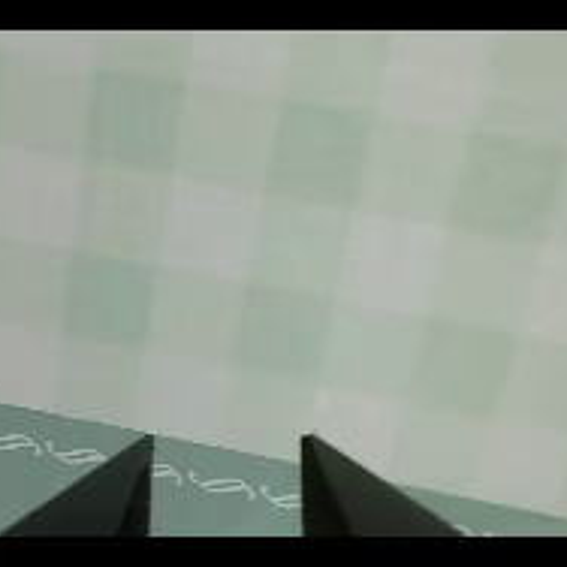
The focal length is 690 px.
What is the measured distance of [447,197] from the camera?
0.981ft

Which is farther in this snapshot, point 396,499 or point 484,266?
point 484,266

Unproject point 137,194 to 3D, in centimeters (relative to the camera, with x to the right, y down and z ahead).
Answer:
(-6.4, -3.9, 30.2)

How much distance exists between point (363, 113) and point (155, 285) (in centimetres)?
11.6

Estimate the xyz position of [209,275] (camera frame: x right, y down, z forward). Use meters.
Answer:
(-0.033, -0.003, 0.309)

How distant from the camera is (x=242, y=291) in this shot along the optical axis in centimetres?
30.9

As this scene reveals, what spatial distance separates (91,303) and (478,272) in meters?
0.17

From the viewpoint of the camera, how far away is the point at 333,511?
0.16 m

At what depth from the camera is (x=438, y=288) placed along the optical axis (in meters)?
0.31

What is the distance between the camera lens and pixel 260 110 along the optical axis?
29.3 cm

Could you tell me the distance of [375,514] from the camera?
14.1 centimetres

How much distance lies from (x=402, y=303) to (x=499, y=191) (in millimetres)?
60

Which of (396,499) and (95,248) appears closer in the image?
(396,499)

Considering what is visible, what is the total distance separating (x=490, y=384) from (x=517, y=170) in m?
0.09

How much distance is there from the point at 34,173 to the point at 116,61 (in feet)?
0.20

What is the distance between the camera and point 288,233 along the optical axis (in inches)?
11.95

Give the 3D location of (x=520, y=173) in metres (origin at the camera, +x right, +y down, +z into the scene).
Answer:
(0.096, -0.045, 0.296)

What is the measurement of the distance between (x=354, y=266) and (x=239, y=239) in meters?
0.05

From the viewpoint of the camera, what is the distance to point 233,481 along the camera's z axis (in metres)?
0.33

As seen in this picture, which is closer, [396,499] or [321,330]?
[396,499]

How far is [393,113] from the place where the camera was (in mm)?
292
